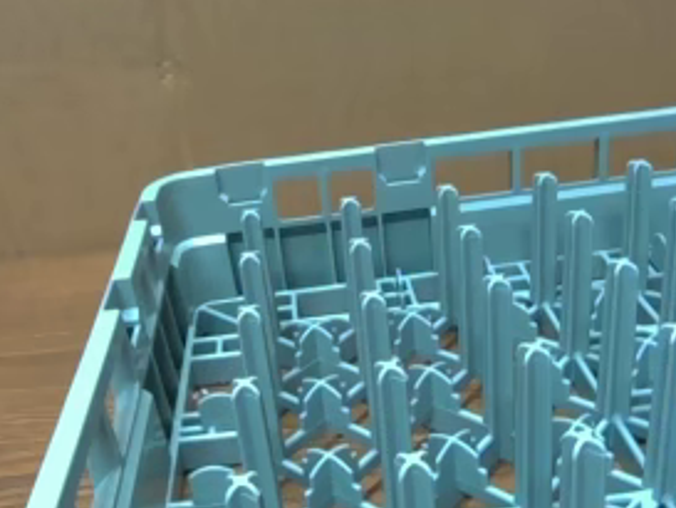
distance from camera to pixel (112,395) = 0.318 m
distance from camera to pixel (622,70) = 0.583 m
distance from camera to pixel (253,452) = 0.295 m
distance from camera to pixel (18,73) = 0.589 m
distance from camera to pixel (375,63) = 0.584 m
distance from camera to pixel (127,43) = 0.578 m
